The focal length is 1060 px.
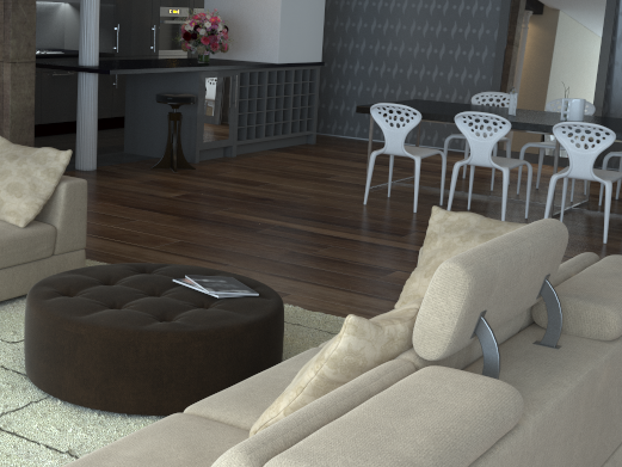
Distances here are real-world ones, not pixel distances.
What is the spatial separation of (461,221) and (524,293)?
131 centimetres

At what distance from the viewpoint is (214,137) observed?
34.1ft

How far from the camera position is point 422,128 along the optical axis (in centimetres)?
1239

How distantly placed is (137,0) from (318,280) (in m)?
7.32

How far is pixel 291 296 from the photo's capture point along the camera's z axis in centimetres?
571

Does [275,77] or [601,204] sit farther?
[275,77]

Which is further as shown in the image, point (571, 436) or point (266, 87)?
point (266, 87)

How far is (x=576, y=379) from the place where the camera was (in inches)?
115

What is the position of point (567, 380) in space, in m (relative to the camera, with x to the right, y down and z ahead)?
(0.67, 0.38, 2.89)

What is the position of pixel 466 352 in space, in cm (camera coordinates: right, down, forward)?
(41, 32, 290)

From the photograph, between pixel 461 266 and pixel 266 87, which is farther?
pixel 266 87

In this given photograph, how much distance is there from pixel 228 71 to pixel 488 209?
10.4 ft

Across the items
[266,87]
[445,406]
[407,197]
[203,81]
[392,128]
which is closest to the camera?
[445,406]

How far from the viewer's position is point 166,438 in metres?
2.80

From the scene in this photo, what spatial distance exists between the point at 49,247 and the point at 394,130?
12.1ft

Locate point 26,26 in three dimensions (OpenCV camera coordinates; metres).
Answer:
(-2.17, -1.58, 7.87)

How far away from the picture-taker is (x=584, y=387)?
296 centimetres

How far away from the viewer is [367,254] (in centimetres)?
679

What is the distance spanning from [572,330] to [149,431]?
1310mm

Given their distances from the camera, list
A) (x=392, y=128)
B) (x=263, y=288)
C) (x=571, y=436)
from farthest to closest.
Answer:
1. (x=392, y=128)
2. (x=263, y=288)
3. (x=571, y=436)

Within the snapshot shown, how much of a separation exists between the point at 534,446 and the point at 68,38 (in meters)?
10.9

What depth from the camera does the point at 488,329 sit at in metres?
2.71

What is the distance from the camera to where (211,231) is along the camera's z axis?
7195 mm
